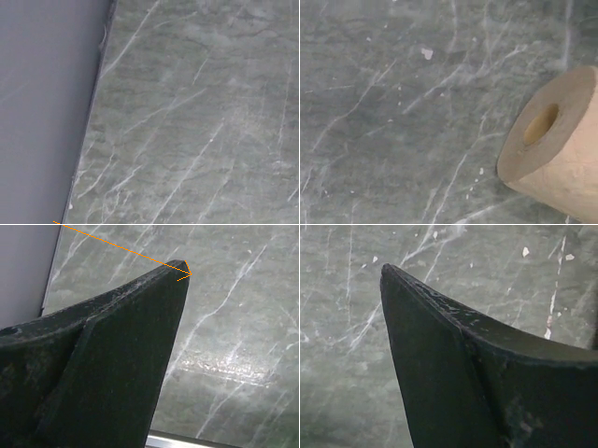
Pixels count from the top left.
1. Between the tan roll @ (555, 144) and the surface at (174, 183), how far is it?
34.3 cm.
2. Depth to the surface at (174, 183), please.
36.6 cm.
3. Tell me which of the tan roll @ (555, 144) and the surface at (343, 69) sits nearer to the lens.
The tan roll @ (555, 144).
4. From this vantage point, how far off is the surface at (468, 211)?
37.5 cm.
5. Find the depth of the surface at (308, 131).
37.2 cm.
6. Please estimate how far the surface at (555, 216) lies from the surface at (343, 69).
27.0 cm.
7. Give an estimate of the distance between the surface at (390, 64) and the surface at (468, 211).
17.3 cm.
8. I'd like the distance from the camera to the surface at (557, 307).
37.5 cm.
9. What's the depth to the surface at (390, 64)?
37.8 cm.
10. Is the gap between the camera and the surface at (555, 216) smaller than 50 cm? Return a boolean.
True
